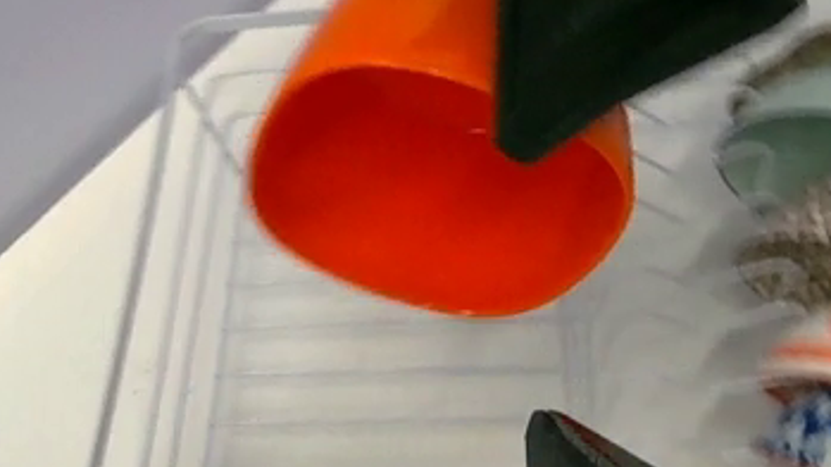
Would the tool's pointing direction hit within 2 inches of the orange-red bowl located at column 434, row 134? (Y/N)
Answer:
N.
